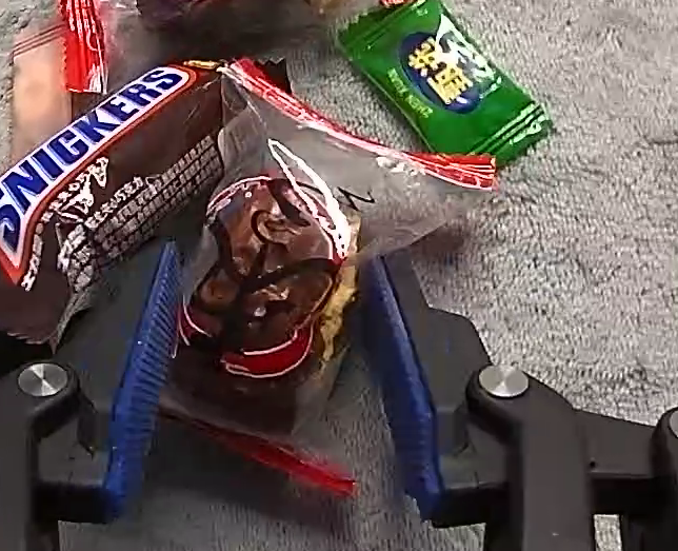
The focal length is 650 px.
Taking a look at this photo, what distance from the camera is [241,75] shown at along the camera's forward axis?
0.396 ft

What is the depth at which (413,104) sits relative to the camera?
0.14m

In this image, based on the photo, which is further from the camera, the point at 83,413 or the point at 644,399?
the point at 644,399

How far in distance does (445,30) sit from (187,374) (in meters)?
0.09

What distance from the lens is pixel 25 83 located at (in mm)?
157

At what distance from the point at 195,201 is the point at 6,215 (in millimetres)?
36

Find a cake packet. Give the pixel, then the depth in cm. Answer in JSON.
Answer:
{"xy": [271, 271], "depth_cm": 10.5}

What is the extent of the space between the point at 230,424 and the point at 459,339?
47 mm

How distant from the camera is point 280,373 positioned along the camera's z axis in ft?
0.36

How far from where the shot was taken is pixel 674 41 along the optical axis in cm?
13.2

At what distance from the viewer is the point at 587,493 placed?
0.227ft

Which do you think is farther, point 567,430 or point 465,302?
point 465,302

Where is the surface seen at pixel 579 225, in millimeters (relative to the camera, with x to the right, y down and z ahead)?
(51, -8, 131)

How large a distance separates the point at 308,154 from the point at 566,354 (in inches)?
2.64

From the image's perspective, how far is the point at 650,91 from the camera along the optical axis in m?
0.13

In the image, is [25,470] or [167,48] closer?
[25,470]

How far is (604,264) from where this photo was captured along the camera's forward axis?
129 mm

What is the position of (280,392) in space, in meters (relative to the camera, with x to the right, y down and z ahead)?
(-0.010, 0.021, 0.114)
